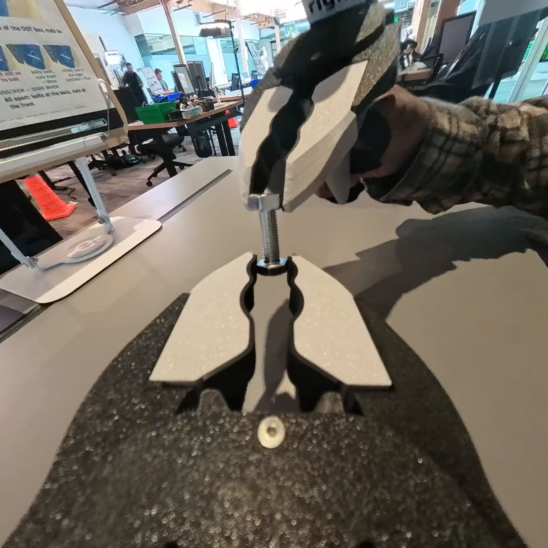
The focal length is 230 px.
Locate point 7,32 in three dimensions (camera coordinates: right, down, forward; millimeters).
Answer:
(-317, -288, 273)

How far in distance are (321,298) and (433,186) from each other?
21.1 cm

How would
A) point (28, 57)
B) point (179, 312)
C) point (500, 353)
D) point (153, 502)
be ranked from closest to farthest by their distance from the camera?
point (153, 502) → point (179, 312) → point (500, 353) → point (28, 57)

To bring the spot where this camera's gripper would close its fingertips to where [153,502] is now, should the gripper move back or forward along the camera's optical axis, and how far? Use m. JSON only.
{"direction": "back", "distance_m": 0.104}

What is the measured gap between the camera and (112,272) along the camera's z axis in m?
0.355

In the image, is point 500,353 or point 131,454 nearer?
point 131,454

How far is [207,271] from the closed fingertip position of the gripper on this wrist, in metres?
0.209

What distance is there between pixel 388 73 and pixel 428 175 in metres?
0.128

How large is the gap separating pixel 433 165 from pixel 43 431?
16.05 inches

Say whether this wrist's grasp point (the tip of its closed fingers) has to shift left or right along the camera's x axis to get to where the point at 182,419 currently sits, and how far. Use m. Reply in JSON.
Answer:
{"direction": "left", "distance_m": 0.019}

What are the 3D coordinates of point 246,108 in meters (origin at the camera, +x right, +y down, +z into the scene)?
(-0.019, -0.114, 0.159)

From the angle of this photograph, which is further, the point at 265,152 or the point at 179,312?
the point at 265,152

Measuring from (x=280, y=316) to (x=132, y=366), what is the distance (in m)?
0.194

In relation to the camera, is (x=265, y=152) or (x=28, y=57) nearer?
(x=265, y=152)

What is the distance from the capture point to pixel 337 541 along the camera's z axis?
3.7 cm

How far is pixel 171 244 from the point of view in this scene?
0.398 metres

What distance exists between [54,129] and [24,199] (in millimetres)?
840

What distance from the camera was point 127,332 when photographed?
262 mm

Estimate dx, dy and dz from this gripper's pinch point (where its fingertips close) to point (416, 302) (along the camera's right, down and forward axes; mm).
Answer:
(153, 40, 102)

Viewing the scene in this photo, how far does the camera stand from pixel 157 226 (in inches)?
17.57

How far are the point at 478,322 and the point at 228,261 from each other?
11.73 inches

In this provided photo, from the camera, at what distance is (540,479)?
0.138 m

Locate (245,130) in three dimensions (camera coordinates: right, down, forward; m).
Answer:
(-0.018, -0.092, 0.147)

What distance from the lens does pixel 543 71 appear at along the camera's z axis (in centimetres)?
317.4

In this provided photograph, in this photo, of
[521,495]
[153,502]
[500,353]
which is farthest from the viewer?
[500,353]

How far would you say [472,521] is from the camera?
39 mm

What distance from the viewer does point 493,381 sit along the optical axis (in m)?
0.181
